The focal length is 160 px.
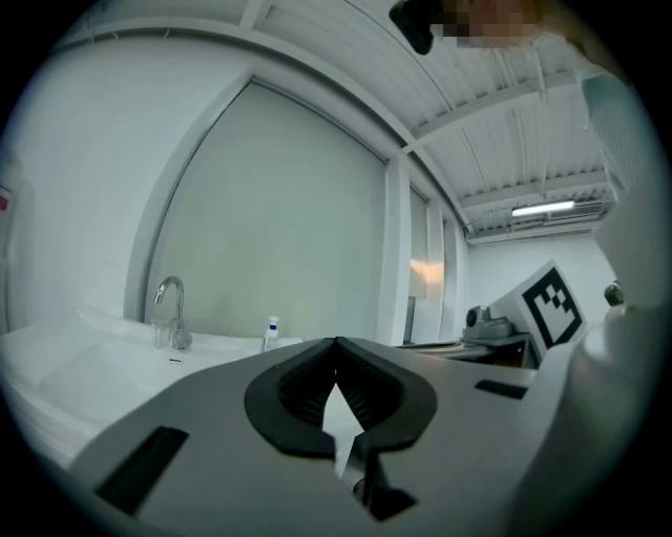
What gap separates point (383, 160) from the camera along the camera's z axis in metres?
1.55

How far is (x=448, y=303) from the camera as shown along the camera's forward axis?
2172 millimetres

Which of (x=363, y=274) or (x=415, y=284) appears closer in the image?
(x=363, y=274)

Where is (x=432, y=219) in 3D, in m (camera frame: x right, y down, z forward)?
(1.432, -0.634, 2.035)

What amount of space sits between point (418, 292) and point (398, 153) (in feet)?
5.29

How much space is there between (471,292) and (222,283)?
13.556 ft

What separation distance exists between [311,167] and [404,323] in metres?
1.47

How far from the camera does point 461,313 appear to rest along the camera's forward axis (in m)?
2.29

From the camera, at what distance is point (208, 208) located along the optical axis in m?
0.64

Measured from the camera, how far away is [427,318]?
1.78 metres

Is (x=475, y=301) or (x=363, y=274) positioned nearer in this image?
(x=363, y=274)

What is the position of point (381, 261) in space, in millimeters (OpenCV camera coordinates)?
(425, -14, 1359)

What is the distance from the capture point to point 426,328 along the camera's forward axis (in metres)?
1.75

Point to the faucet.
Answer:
(181, 338)

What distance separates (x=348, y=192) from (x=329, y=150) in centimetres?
38.8

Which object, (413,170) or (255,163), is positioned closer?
(255,163)

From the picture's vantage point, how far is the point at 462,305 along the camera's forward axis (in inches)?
92.18

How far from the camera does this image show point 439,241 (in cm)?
191.4
